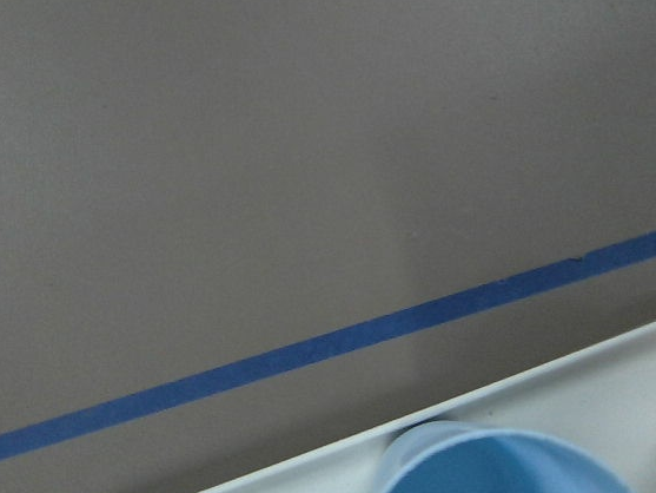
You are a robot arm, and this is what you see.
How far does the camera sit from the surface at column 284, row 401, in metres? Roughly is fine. 0.22 m.
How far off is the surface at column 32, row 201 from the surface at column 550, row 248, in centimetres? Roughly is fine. 22 cm.
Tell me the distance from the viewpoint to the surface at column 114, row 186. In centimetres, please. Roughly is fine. 24 cm.
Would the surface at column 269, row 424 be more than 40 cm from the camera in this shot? No.
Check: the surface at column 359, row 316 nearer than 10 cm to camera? No.
